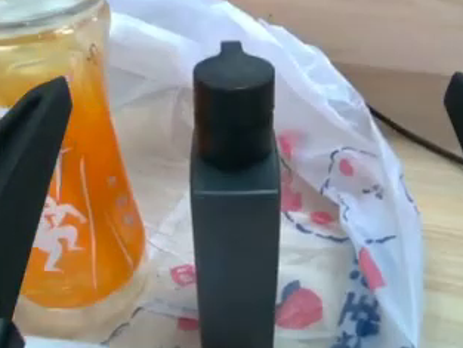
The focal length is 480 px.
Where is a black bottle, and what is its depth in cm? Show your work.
Position in the image: (235, 163)
Endpoints: (191, 199), (278, 199)
Apparent size = 278 - 191 = 87 px
True size ≈ 3.1 cm
Depth = focal length * true size / apparent size = 480 * 3.1 / 87 = 17.1 cm
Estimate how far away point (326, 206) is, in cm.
29.1
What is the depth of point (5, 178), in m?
0.09
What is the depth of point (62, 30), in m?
0.17
